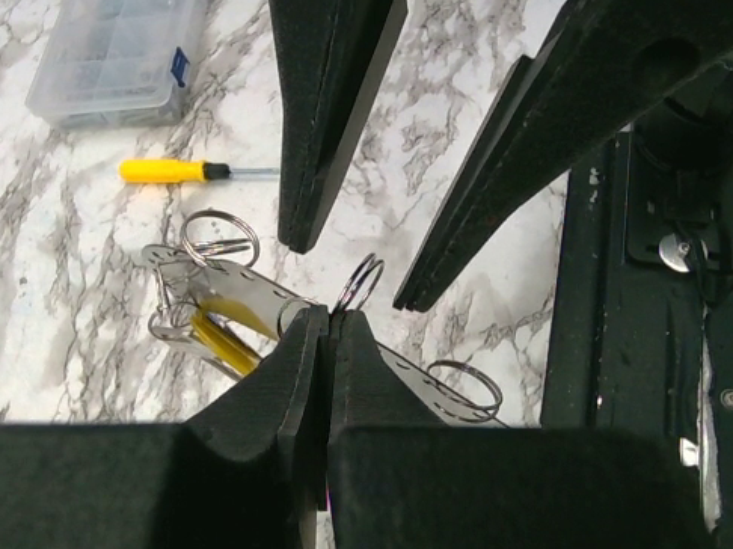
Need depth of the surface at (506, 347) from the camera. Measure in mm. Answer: 395 mm
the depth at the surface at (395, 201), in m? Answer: 0.454 m
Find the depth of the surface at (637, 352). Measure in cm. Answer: 38.0 cm
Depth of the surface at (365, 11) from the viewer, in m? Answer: 0.096 m
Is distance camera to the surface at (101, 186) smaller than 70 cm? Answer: yes
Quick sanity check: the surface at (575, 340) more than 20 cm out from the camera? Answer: yes
